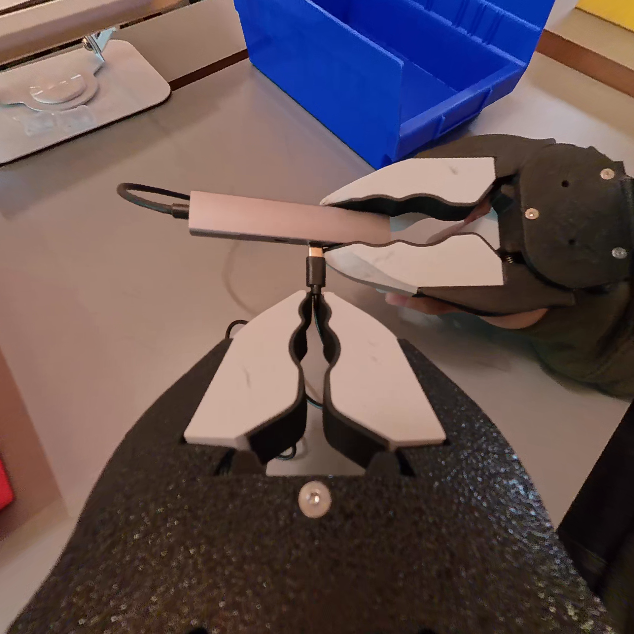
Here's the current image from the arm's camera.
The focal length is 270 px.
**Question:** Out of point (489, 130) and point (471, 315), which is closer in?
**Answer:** Point (471, 315)

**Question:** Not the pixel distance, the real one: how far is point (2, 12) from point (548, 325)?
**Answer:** Approx. 0.457 m

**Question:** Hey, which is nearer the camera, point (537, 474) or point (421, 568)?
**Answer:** Point (421, 568)

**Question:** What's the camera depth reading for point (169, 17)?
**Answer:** Approx. 0.410 m

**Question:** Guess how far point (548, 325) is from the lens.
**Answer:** Approx. 0.173 m

